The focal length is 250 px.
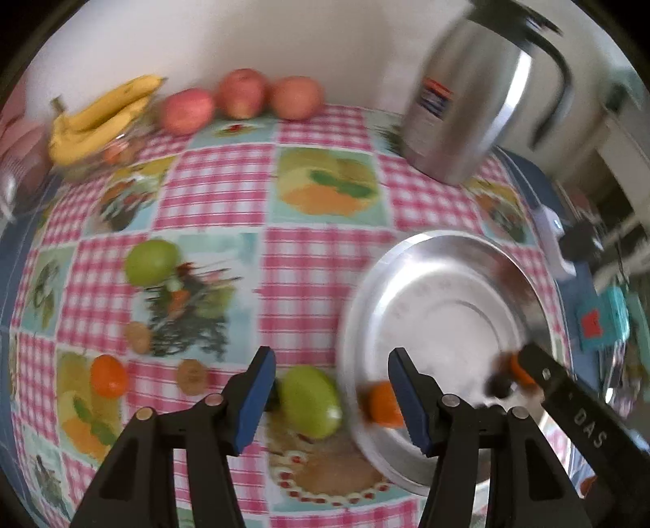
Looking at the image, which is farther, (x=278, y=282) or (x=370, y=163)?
(x=370, y=163)

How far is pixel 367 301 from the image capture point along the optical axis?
178 millimetres

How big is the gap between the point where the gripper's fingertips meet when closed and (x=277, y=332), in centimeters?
6.8

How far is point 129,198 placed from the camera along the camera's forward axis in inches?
8.22

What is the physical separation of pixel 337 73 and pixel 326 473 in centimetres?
47.4

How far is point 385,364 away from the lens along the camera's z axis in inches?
7.30

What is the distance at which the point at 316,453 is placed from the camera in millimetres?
155

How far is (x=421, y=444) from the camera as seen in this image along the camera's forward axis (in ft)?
0.213

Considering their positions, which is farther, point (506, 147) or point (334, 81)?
point (506, 147)

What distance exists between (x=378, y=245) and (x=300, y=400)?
15.0cm

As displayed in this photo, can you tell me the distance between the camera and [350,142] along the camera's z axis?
27.9cm

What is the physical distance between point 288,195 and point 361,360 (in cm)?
16.7

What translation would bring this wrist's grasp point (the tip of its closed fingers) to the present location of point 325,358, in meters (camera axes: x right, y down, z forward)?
(-0.003, 0.020, 0.053)

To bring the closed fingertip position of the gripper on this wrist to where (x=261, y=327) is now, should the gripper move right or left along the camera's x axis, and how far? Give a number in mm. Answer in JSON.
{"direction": "left", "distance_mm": 52}

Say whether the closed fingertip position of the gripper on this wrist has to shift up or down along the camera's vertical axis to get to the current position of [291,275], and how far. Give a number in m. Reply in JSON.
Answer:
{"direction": "up", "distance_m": 0.043}

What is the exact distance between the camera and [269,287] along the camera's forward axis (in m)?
0.197

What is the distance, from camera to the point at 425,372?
0.188 m

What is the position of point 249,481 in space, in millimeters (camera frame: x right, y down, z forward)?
(-60, 147, 138)

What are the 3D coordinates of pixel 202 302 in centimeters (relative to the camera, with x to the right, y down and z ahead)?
(-10.4, 1.3, 18.5)

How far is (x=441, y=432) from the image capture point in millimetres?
64

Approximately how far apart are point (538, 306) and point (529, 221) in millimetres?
176

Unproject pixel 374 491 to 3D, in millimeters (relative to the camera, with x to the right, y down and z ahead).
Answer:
(35, 163, 145)

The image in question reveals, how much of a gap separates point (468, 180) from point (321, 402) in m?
0.319

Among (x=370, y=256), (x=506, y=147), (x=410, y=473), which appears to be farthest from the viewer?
(x=506, y=147)

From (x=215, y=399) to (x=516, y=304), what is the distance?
0.912ft

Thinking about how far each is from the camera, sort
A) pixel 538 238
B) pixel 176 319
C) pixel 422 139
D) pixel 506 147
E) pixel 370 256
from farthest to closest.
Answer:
pixel 506 147, pixel 538 238, pixel 422 139, pixel 370 256, pixel 176 319

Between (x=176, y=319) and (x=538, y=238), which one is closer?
(x=176, y=319)
